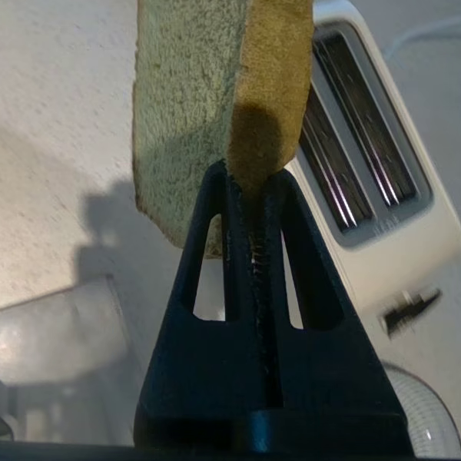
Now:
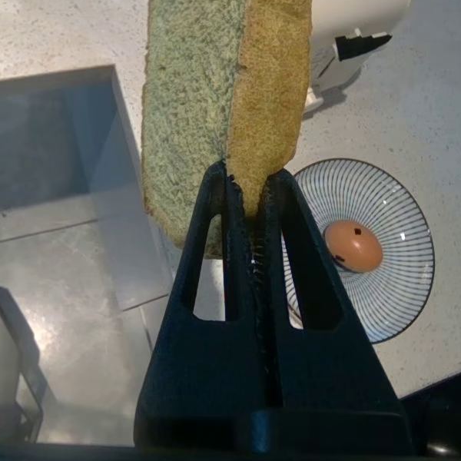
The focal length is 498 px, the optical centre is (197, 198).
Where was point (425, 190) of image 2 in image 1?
[448, 371]
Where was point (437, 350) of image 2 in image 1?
out of view
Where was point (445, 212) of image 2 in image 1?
out of view
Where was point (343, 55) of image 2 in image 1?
[392, 330]
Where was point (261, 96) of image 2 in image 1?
moved
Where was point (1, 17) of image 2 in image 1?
out of view
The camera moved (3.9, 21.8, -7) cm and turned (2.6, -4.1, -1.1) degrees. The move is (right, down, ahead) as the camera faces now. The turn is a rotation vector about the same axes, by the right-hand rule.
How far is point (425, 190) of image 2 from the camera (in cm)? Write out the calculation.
Match in image 1: (448, 371)
Lens distortion: small
Without the rotation = (448, 371) rotated by (-2.6, 4.1, 1.1) degrees = (496, 410)
Shift in y = 410 - 190 = 220 px
Pixels from centre = 410 - 198 = 212 px
Depth = (focal length * move down - pixels from centre * move ahead) / shift = (498 * 21.8 - 212 * (-7)) / 220 = (10856.4 - (-1484)) / 220 = 12340.4 / 220 = 56.1 cm
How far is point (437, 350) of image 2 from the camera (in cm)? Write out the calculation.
Match in image 1: out of view, so can't triangulate
Depth by eye: about 51.5 cm
